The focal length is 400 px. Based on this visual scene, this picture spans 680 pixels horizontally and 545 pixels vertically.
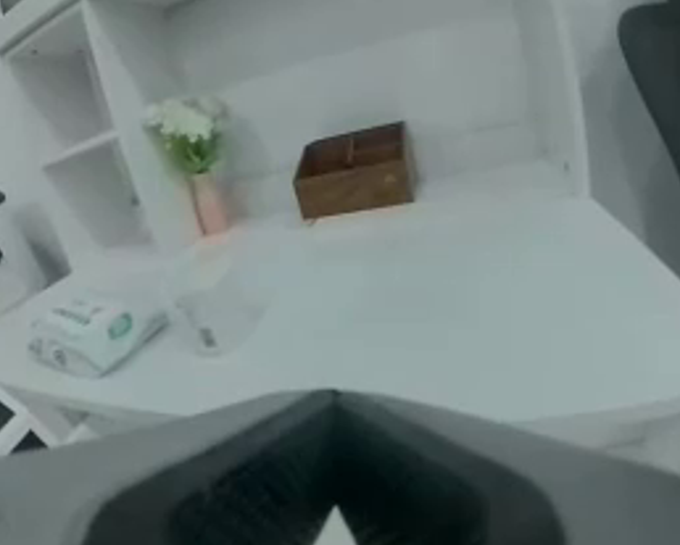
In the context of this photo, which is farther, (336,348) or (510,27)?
(510,27)

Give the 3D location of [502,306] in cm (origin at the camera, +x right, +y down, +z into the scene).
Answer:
(13.9, 3.2, 33.1)

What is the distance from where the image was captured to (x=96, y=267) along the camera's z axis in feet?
2.497

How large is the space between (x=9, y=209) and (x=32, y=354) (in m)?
0.809

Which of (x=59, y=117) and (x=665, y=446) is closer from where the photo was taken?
(x=665, y=446)

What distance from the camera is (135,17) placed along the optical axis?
24.13 inches

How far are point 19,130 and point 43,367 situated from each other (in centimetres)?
55.0

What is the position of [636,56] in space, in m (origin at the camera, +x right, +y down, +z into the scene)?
(0.429, -0.295, 0.432)

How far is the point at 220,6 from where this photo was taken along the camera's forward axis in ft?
2.211

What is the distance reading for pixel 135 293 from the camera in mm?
583

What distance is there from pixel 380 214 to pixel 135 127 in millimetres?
458

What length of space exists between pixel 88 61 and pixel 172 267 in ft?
1.924

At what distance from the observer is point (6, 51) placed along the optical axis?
0.581m

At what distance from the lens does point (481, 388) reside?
0.260 m

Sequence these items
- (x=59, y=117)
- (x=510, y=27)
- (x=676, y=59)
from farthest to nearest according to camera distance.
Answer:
(x=59, y=117), (x=510, y=27), (x=676, y=59)

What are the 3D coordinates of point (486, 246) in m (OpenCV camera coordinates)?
(0.166, -0.027, 0.437)

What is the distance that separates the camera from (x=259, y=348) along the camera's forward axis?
0.372 meters

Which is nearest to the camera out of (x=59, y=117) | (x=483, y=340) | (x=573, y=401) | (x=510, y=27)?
(x=573, y=401)

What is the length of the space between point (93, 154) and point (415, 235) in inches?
30.51

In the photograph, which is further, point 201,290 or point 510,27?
point 510,27

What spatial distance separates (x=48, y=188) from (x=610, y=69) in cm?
112.8

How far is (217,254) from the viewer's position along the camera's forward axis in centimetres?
66.8

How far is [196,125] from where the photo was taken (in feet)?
2.078
